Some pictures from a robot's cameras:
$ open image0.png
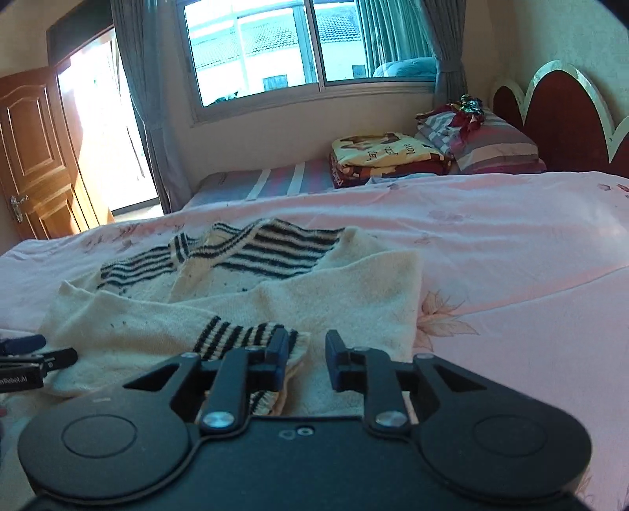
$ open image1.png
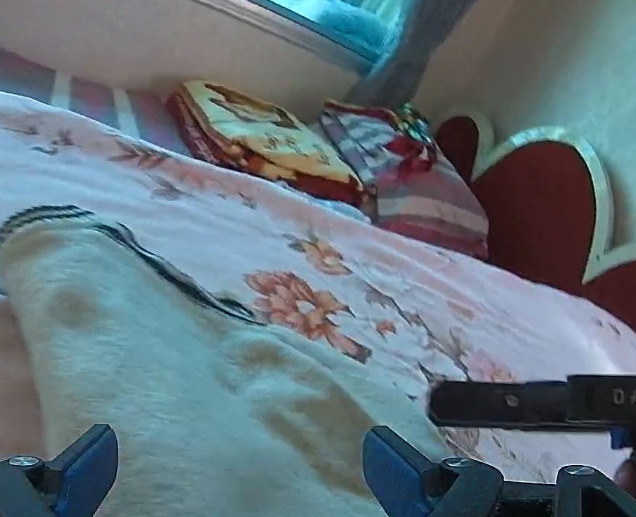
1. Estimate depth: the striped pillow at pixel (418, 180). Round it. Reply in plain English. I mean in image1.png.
The camera is 174 cm from the striped pillow at pixel (418, 180).
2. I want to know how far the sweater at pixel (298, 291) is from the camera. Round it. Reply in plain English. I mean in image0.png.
Roughly 25 cm.
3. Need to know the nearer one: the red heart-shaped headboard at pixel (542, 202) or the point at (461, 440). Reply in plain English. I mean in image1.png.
That would be the point at (461, 440).
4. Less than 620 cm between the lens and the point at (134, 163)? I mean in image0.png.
Yes
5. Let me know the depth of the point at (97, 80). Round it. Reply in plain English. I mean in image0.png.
It's about 219 cm away.
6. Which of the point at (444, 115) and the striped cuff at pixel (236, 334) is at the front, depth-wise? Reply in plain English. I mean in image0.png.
It's the striped cuff at pixel (236, 334).
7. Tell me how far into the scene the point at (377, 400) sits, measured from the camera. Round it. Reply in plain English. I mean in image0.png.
7 cm.
